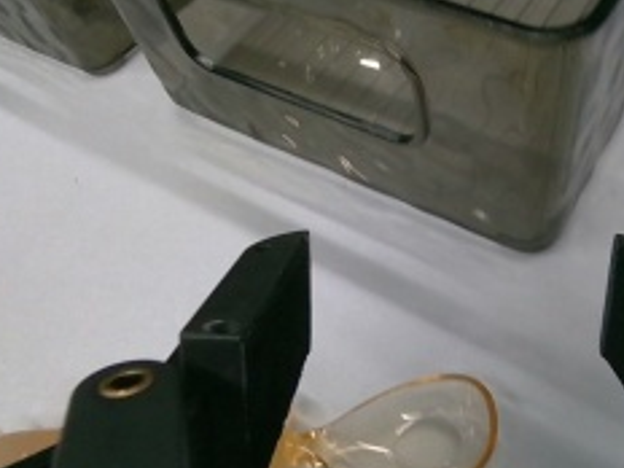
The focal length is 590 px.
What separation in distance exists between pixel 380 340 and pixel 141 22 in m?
0.122

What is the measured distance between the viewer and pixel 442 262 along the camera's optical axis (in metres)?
0.161

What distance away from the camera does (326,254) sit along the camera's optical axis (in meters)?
0.174

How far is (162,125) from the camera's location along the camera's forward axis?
0.735ft

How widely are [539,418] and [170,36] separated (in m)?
0.148

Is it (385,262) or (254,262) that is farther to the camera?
(385,262)

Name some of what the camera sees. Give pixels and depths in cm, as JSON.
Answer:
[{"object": "small amber spoon", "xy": [415, 434], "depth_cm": 13.7}]

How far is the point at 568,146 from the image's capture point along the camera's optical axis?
0.120m

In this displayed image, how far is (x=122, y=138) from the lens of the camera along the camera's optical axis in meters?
0.226

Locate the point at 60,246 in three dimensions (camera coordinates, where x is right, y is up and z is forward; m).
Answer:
(-0.081, -0.004, 0.205)

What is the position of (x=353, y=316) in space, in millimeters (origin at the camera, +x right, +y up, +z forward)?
(12, -22, 160)

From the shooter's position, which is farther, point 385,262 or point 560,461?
point 385,262

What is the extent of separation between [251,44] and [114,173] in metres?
0.068

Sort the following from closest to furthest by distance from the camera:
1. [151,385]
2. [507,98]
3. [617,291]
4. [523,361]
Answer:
[151,385] < [617,291] < [507,98] < [523,361]

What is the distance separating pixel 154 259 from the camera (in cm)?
19.1

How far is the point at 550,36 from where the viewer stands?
0.094 metres

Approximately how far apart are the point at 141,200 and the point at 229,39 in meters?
0.062

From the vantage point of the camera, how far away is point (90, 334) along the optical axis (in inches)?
7.17
